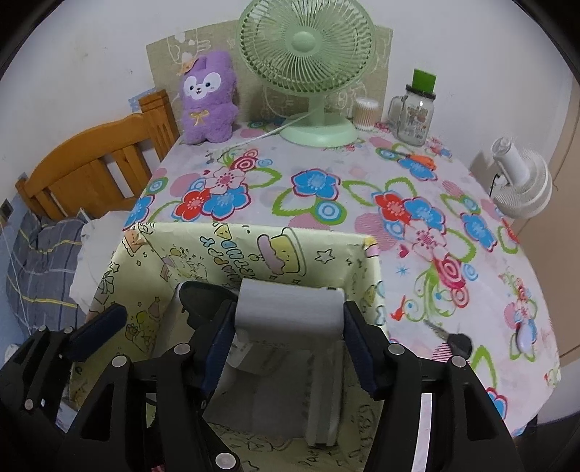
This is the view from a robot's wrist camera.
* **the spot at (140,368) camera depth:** 6 centimeters
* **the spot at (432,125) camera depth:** 50 centimeters
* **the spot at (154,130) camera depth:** 44 centimeters
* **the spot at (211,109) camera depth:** 38 centimeters
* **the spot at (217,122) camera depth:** 40 centimeters
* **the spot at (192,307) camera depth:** 15 centimeters
